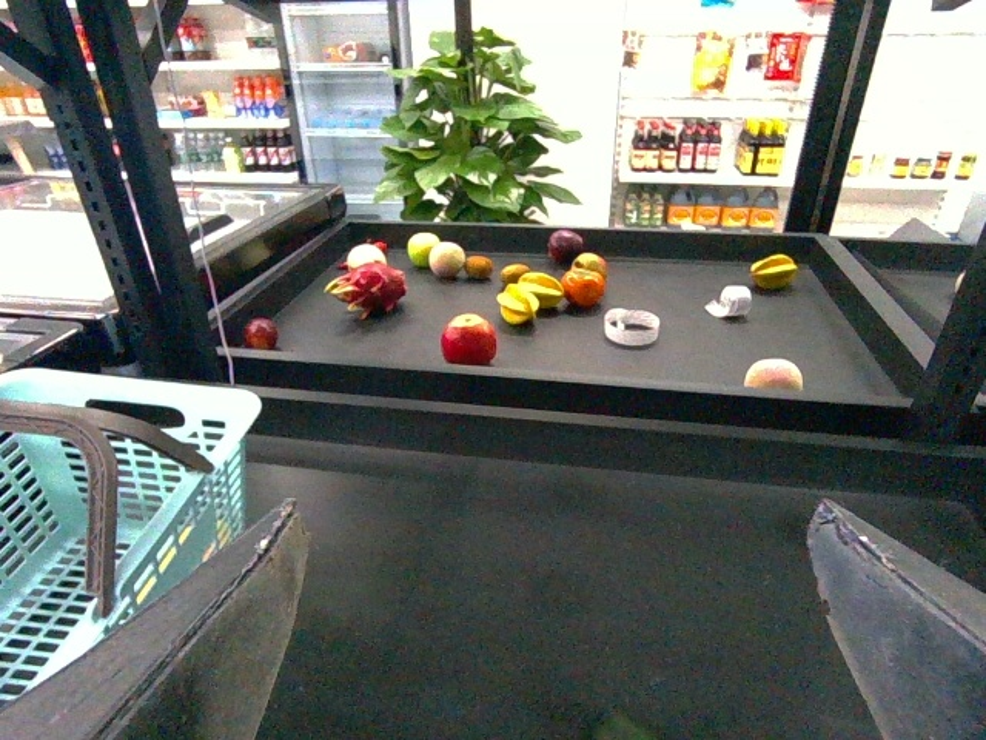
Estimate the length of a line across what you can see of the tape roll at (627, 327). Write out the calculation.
Actual span: about 10.0 cm
Edges: (603, 325), (659, 330)
Apparent span = sqrt((659 - 603)^2 + (330 - 325)^2) = 56 px
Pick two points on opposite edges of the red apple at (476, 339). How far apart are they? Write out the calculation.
Actual span: about 9.2 cm
Edges: (441, 339), (496, 339)
Apparent span = 496 - 441 = 55 px
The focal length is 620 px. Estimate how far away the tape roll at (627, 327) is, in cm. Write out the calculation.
Depth = focal length * actual span / apparent span = 620 * 10.0 / 56 = 110.7 cm
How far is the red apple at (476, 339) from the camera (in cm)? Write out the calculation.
Depth = focal length * actual span / apparent span = 620 * 9.2 / 55 = 103.7 cm
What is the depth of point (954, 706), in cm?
7.1
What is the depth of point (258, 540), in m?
0.09
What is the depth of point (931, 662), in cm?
7.4
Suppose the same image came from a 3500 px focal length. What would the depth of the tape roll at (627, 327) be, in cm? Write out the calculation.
Depth = focal length * actual span / apparent span = 3500 * 10.0 / 56 = 625.0 cm
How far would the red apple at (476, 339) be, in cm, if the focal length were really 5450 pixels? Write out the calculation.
Depth = focal length * actual span / apparent span = 5450 * 9.2 / 55 = 911.6 cm
